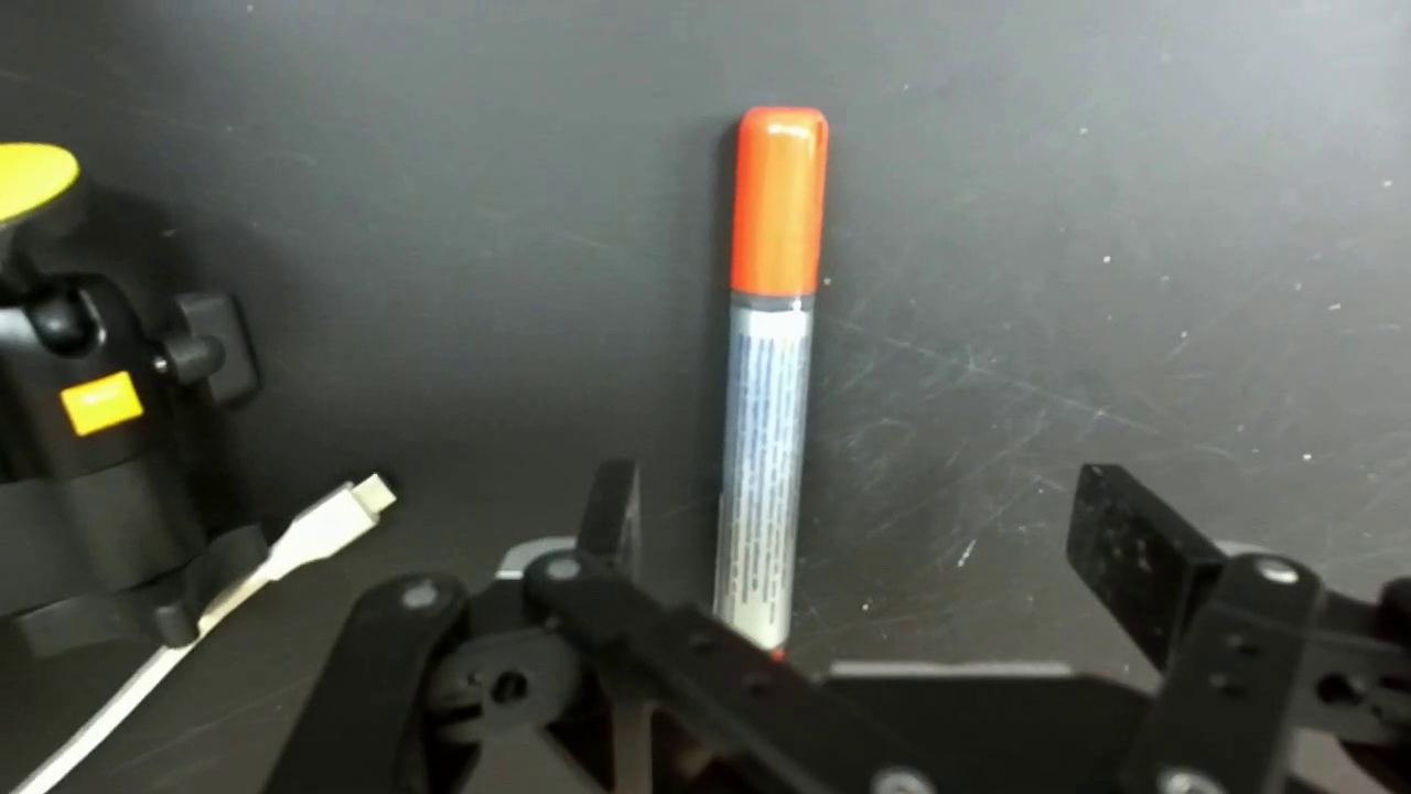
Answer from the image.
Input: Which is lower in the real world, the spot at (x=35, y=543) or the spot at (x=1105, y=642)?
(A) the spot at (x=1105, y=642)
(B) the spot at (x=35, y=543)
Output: A
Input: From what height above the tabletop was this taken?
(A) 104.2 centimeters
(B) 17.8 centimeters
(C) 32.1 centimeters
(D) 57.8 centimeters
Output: B
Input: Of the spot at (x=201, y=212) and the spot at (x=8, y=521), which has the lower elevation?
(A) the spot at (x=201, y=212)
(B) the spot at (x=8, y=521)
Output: A
